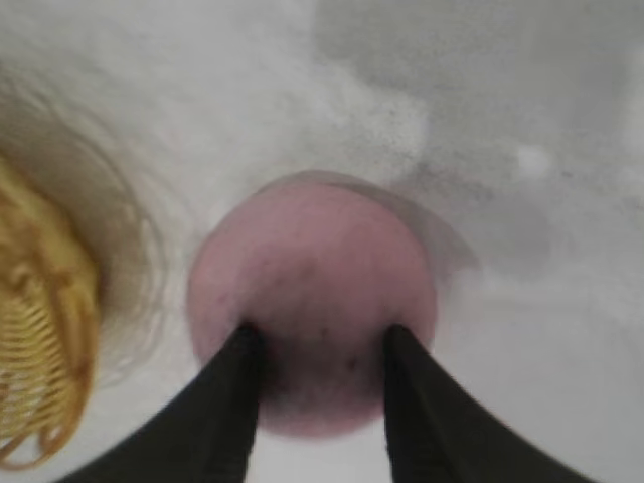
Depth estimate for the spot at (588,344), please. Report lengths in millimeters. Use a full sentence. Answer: From the viewpoint of this photo, the spot at (588,344) is 154 mm away.
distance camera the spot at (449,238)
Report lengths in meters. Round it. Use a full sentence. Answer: The distance from the camera to the spot at (449,238) is 0.16 m.
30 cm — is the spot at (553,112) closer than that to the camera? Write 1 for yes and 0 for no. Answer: 1
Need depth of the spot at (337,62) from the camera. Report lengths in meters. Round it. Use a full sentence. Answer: Measured from the camera, the spot at (337,62) is 0.15 m away.
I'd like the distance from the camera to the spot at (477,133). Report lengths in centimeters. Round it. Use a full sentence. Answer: The depth of the spot at (477,133) is 14 cm.
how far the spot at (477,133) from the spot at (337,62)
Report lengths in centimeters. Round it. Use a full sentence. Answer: As the crow flies, the spot at (477,133) to the spot at (337,62) is 4 cm.
